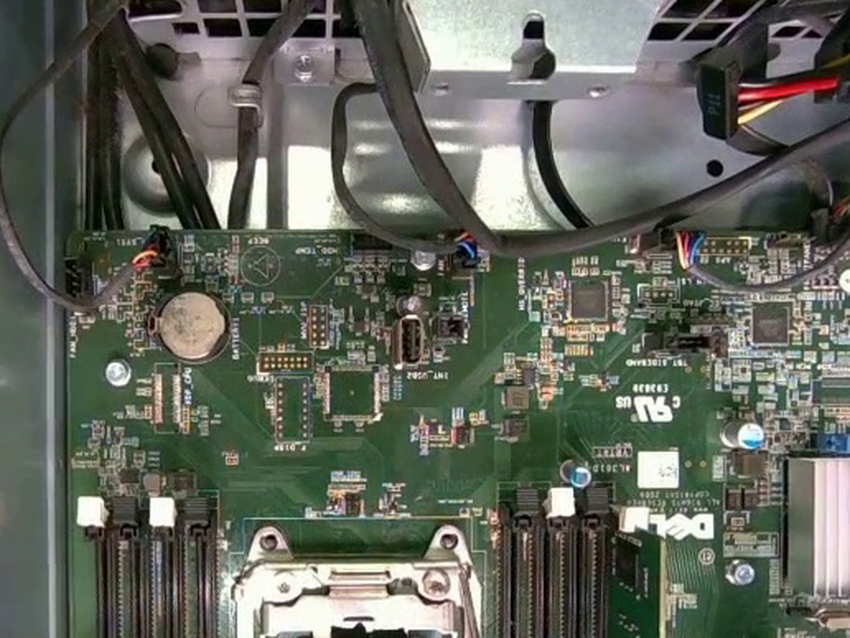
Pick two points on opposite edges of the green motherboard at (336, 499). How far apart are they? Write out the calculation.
Physical size: about 22.5 cm
Edge pixels: (69, 493), (786, 510)
Size in the image = sqrt((786 - 69)^2 + (510 - 493)^2) = 717 px
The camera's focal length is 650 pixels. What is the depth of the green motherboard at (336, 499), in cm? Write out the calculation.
Distance from the camera = focal length * physical size / size in the image = 650 * 22.5 / 717 = 20.4 cm
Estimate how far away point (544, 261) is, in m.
0.202
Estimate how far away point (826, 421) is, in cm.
20.3
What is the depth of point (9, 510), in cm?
17.1
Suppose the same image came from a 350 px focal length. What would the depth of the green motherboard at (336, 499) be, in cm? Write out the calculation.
Distance from the camera = focal length * physical size / size in the image = 350 * 22.5 / 717 = 11.0 cm
